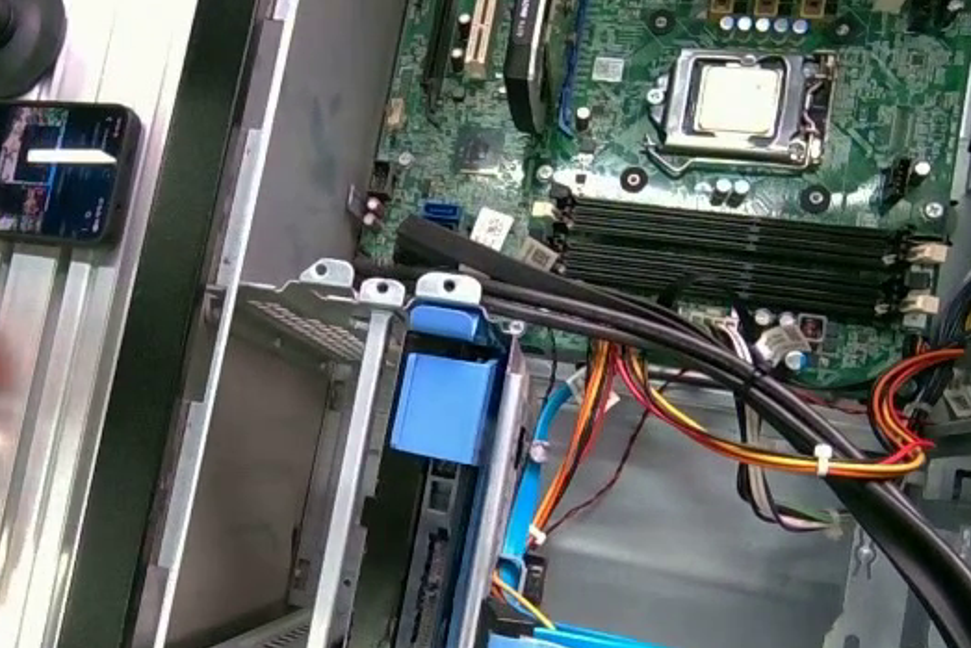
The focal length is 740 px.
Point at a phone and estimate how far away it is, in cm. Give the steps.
Location: (10, 168)
Opposite edges: (3, 234), (17, 101)
Span in pixels = sqrt((17 - 3)^2 + (234 - 101)^2) = 134 px
Actual span ≈ 7.8 cm
Depth = focal length * actual span / span in pixels = 740 * 7.8 / 134 = 43.1 cm
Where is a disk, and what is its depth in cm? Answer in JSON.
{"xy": [444, 407], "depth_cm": 19.0}
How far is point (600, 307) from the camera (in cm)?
25.6
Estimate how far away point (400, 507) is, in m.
0.194
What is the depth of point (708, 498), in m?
0.322
